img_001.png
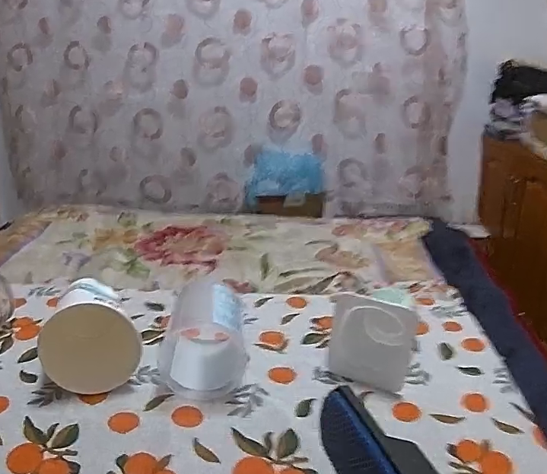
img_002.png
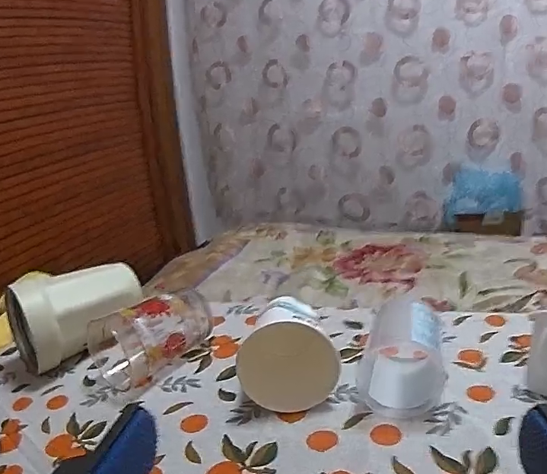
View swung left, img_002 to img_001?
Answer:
no
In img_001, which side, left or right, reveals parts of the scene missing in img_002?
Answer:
right
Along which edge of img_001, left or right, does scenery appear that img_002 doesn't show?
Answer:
right
